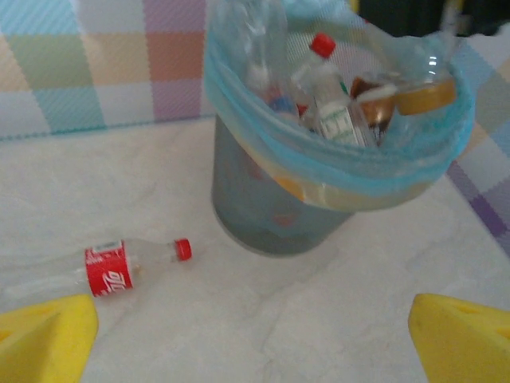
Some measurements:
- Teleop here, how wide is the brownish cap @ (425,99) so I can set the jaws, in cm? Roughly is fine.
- 2 centimetres
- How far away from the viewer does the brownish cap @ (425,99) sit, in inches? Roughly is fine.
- 9 inches
